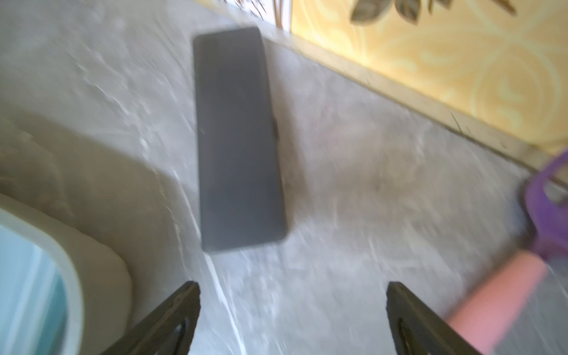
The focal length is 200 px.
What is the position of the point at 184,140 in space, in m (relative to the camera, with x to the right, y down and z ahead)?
(-0.110, -0.037, 0.209)

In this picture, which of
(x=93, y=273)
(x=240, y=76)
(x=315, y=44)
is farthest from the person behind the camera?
(x=315, y=44)

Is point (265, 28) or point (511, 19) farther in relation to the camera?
point (265, 28)

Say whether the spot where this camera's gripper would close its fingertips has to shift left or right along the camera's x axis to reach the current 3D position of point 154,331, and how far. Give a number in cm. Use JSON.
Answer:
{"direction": "left", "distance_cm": 4.7}

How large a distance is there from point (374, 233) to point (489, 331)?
4.12 inches

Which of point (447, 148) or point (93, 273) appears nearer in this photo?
point (93, 273)

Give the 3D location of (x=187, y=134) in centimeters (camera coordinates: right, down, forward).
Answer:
(-10.7, -4.3, 21.0)

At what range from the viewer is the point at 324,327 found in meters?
0.16

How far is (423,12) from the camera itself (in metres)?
0.17

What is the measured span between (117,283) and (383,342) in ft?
0.71

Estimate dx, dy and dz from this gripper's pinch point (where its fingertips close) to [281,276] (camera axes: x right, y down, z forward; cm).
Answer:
(-0.7, 2.8, 7.6)

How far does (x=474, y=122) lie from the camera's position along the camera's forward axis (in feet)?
0.71

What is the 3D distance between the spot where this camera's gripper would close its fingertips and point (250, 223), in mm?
76

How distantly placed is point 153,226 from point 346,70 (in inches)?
10.03

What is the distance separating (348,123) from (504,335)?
8.34 inches

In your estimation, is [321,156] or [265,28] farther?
[265,28]

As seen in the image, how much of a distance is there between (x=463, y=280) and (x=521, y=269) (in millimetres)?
40

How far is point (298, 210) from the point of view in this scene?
0.18 metres

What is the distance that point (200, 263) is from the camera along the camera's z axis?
0.571 ft

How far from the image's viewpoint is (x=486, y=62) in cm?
17.3

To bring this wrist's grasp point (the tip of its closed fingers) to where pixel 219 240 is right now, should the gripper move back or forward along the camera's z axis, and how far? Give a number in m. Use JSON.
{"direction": "forward", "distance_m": 0.064}

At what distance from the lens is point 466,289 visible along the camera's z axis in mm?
171

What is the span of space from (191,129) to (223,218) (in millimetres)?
106

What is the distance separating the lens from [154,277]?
0.17 meters

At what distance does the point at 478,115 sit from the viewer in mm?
211

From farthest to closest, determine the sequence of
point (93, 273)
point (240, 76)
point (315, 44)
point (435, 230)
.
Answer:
point (315, 44)
point (240, 76)
point (435, 230)
point (93, 273)

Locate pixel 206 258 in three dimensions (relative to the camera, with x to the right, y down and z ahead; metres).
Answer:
(-0.072, 0.066, 0.175)
